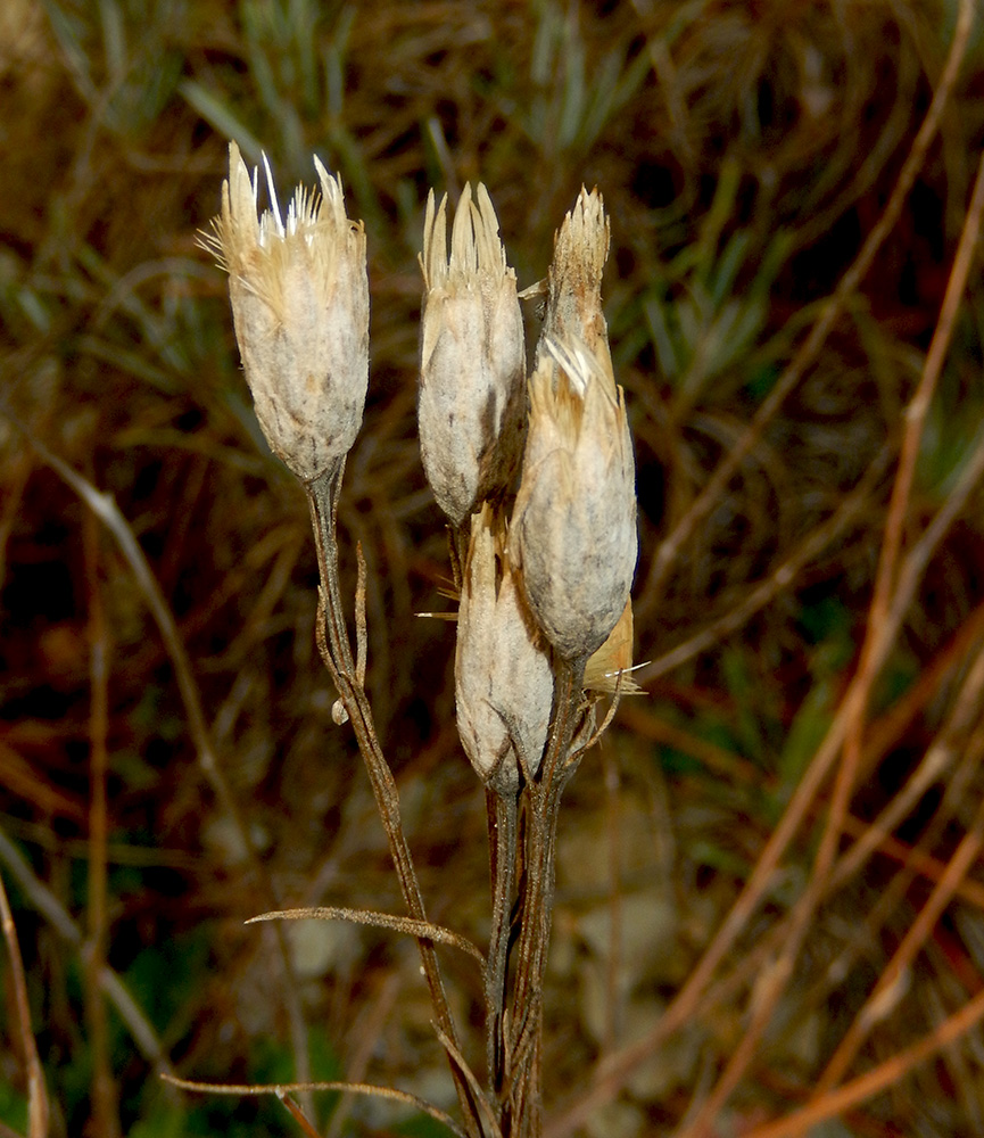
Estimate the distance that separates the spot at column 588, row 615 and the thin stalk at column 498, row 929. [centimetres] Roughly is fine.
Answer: Approximately 2 centimetres
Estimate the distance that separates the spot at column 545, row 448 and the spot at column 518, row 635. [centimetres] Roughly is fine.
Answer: Approximately 1 centimetre
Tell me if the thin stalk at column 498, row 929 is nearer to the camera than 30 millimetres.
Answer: Nope
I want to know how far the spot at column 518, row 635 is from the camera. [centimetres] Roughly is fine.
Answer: Approximately 8 centimetres
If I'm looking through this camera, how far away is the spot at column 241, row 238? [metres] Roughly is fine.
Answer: Approximately 0.08 metres
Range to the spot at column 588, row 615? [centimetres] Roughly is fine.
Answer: Approximately 7 centimetres
